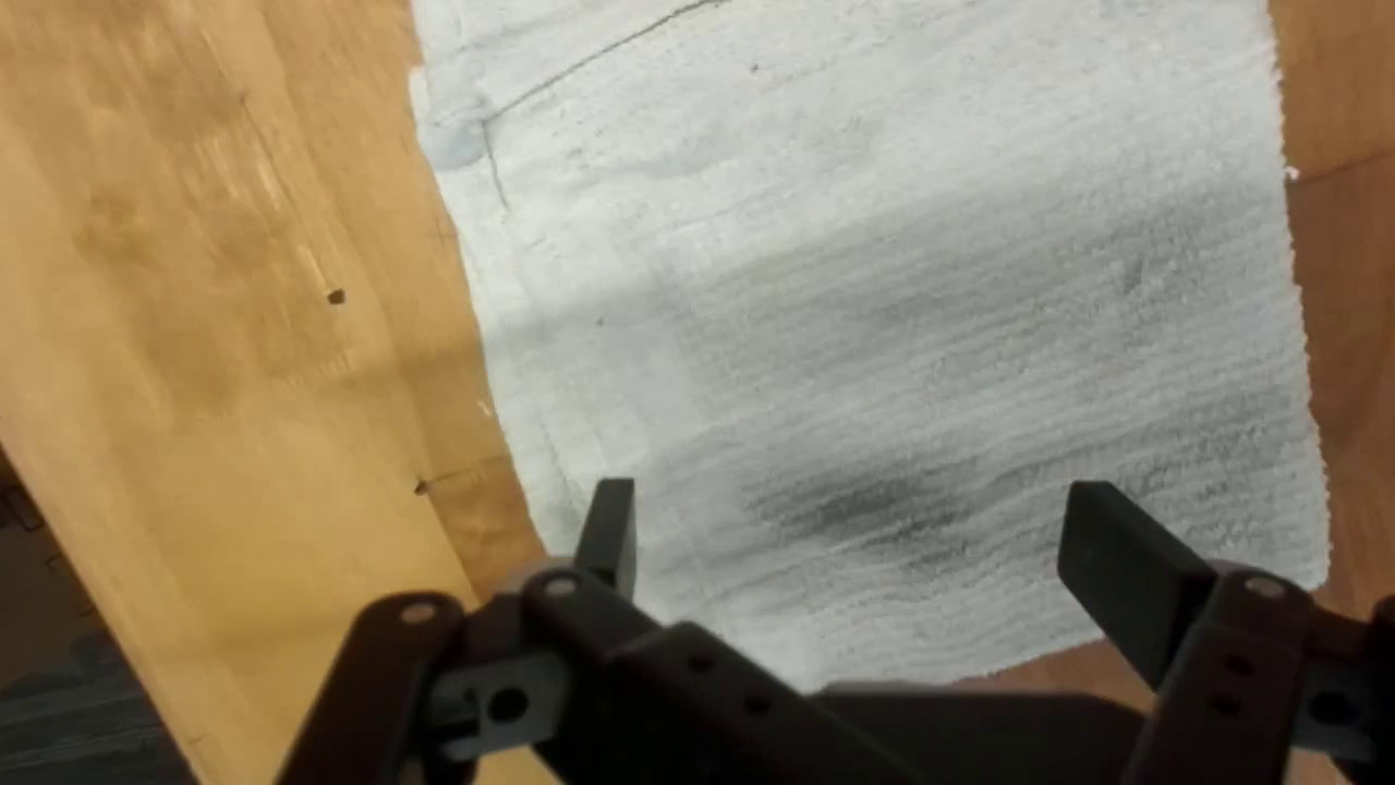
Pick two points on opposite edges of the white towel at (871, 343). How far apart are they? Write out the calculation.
Real size ≈ 21.7 cm
Edges: (485, 343), (1303, 343)
Size in pixels = 1303 - 485 = 818 px
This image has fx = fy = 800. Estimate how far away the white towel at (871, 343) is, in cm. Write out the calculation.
Depth = focal length · real size / size in pixels = 800 · 21.7 / 818 = 21.2 cm
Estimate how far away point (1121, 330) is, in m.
0.202
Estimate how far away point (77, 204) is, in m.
0.255
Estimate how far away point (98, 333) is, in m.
0.268
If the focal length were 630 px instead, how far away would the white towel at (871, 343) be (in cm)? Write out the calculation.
Depth = focal length · real size / size in pixels = 630 · 21.7 / 818 = 16.7 cm
